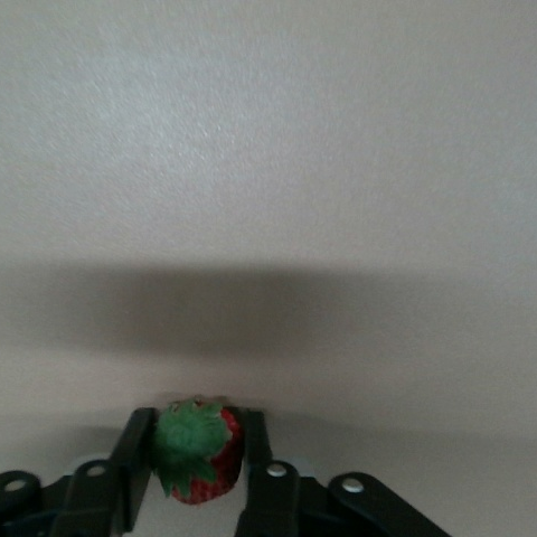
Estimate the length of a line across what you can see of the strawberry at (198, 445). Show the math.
True size ≈ 3.2 cm
Edges: (198, 398), (198, 502)
Apparent size = 502 − 398 = 104 px
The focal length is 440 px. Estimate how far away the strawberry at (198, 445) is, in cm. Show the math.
Distance from the camera = focal length × true size / apparent size = 440 × 3.2 / 104 = 13.5 cm
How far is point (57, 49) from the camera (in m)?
0.134
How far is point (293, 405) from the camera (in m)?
0.153
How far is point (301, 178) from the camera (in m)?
0.142
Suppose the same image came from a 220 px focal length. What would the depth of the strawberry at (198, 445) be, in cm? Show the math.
Distance from the camera = focal length × true size / apparent size = 220 × 3.2 / 104 = 6.8 cm
